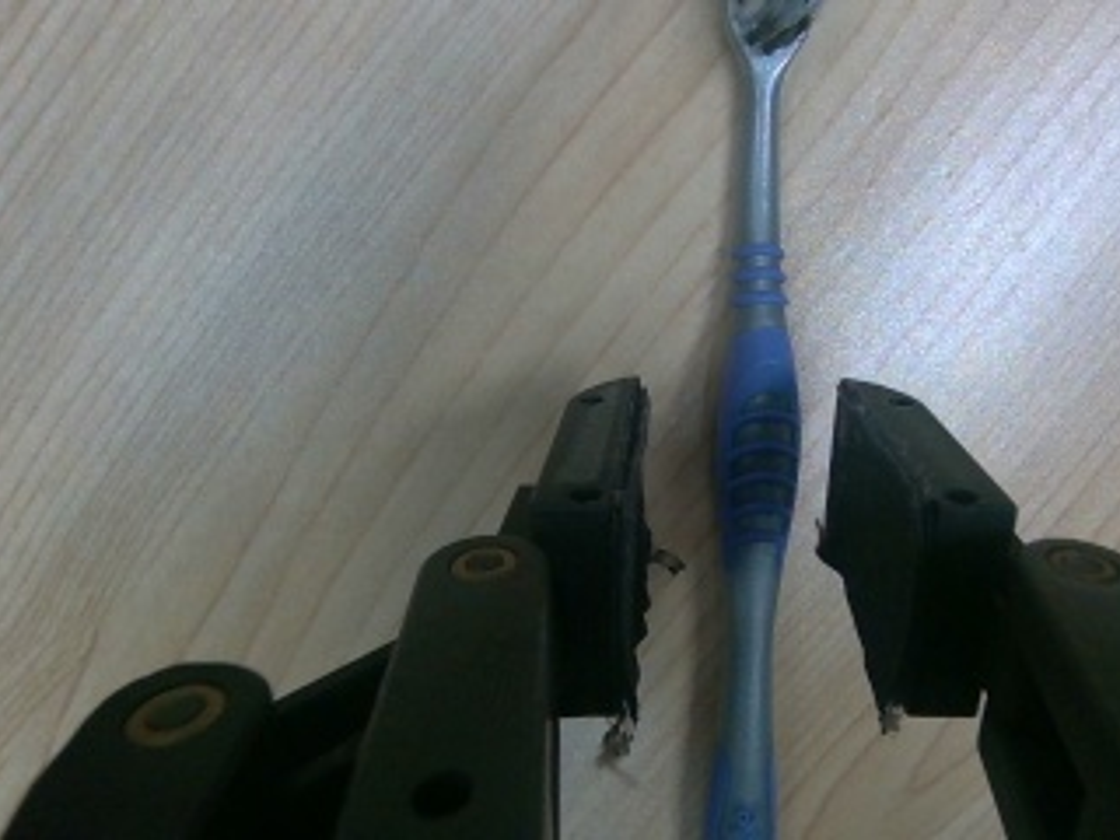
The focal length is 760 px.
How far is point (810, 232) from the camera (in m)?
0.12
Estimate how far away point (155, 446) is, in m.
0.12
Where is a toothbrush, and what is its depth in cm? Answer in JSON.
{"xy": [757, 421], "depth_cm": 11.2}
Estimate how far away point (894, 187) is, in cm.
11.8
